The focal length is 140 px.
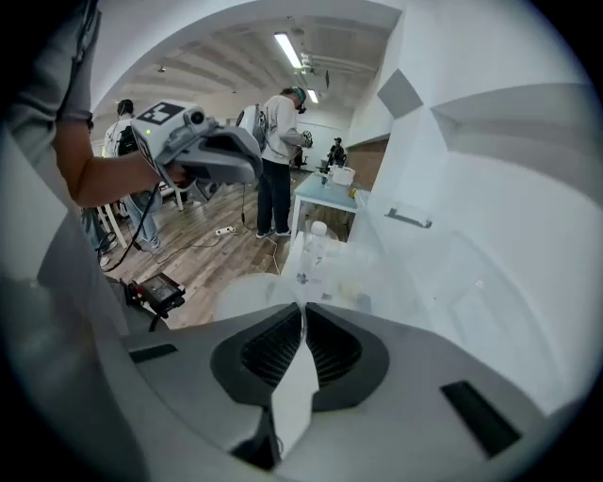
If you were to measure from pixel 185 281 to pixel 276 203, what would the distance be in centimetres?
124.9

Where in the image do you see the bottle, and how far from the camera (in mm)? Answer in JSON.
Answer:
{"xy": [314, 248], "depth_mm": 400}

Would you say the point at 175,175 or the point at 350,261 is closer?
the point at 175,175

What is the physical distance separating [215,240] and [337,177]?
170.5 centimetres

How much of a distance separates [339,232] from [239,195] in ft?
7.11

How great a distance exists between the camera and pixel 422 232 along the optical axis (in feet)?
1.39

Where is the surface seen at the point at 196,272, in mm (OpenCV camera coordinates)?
(-1061, 338, 1202)

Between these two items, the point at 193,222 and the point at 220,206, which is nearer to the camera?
the point at 193,222

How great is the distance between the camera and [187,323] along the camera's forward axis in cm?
82.7

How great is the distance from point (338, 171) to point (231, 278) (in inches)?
65.91

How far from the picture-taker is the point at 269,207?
1.69 m

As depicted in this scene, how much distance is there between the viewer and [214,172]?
0.429ft

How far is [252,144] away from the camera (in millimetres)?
140

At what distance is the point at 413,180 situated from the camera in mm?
525

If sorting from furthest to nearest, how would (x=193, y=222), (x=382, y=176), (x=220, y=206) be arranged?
(x=220, y=206)
(x=193, y=222)
(x=382, y=176)

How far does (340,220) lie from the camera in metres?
2.58

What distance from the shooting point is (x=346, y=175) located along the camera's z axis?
63.39 inches

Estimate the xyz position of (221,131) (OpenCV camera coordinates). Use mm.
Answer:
(-106, -140, 145)
